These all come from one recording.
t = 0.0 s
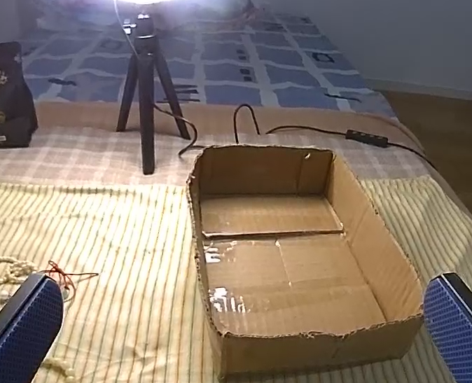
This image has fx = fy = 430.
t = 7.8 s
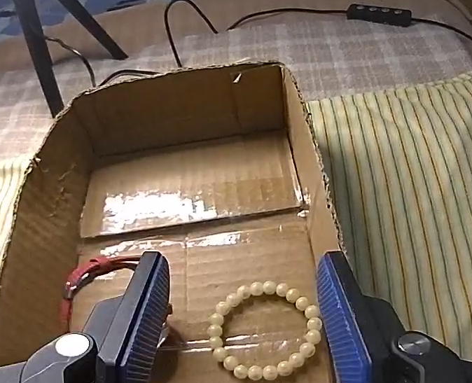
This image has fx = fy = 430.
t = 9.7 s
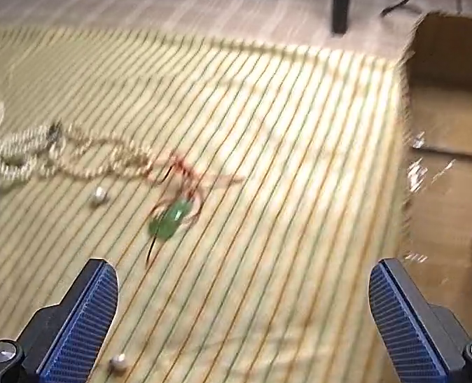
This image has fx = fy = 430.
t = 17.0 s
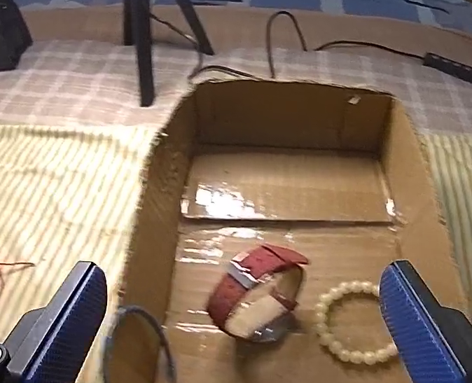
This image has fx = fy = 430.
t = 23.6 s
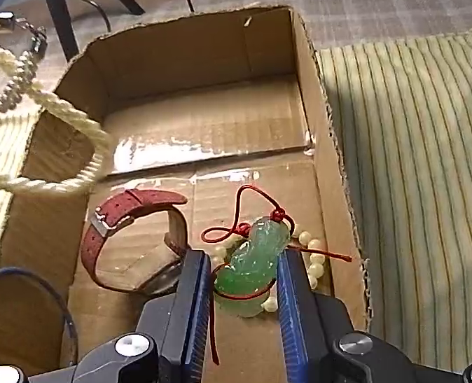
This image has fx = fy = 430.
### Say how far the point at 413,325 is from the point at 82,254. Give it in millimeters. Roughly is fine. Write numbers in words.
One hundred sixty-nine millimetres

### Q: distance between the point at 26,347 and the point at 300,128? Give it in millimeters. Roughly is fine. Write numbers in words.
Two hundred sixteen millimetres

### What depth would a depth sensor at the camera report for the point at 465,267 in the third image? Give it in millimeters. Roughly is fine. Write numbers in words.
Two hundred nineteen millimetres

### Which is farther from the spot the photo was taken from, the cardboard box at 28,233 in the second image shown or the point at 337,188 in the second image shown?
The point at 337,188 in the second image shown

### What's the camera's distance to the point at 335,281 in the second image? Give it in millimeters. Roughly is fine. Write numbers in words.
One hundred seven millimetres

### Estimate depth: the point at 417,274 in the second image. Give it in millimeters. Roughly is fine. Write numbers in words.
Two hundred thirty-four millimetres

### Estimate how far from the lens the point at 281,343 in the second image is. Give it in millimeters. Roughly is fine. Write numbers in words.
Two hundred twenty-two millimetres

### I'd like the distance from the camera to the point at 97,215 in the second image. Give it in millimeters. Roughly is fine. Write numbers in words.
Two hundred ninety-seven millimetres

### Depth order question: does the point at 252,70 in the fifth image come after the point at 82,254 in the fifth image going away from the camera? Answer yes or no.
Yes

